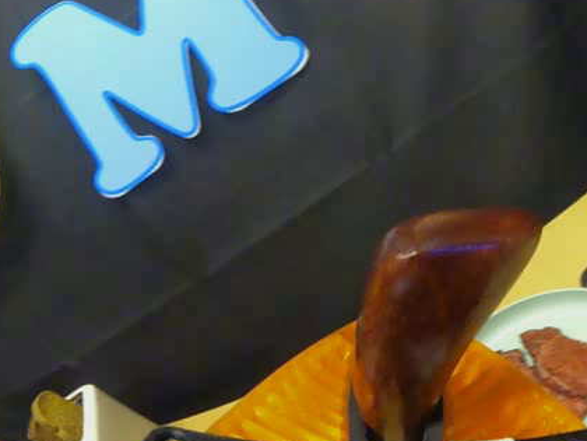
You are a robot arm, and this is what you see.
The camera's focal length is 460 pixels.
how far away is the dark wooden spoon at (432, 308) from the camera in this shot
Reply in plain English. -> 7.5 cm, roughly.
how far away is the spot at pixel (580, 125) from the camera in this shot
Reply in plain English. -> 54.3 cm, roughly.
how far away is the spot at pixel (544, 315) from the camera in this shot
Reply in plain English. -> 38.5 cm, roughly.
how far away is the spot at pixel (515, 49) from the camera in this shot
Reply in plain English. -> 51.6 cm, roughly.
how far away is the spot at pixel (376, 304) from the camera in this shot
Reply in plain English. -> 8.0 cm, roughly.
